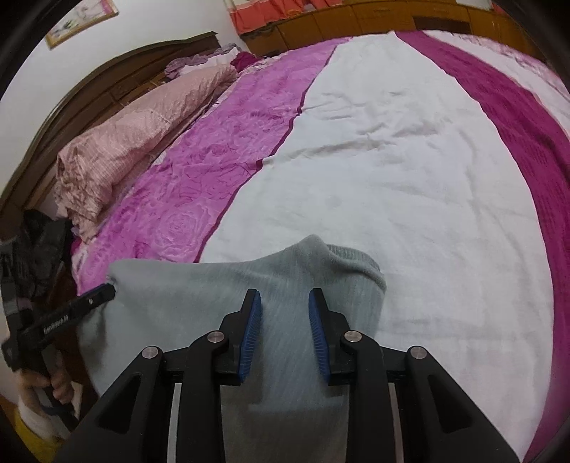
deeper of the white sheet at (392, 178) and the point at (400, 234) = The white sheet at (392, 178).
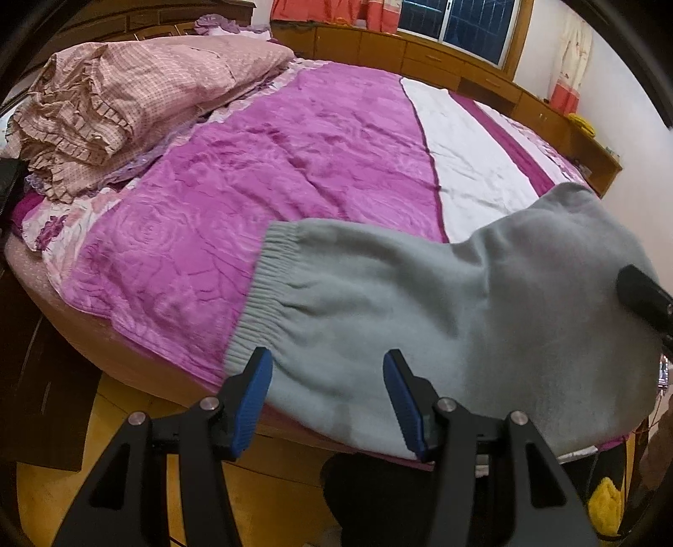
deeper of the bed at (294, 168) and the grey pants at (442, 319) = The bed.
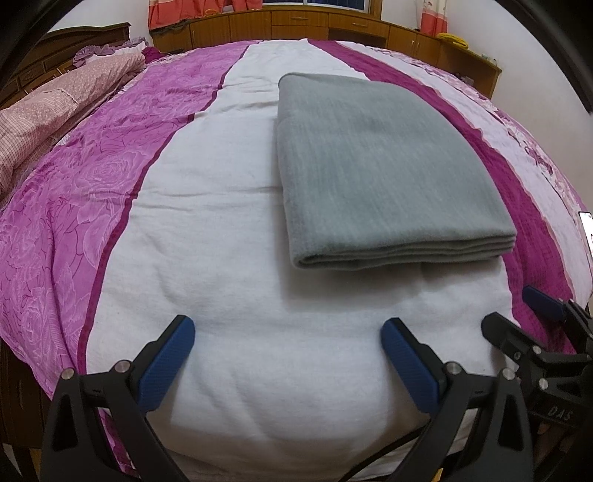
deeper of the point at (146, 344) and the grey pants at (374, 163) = The grey pants at (374, 163).
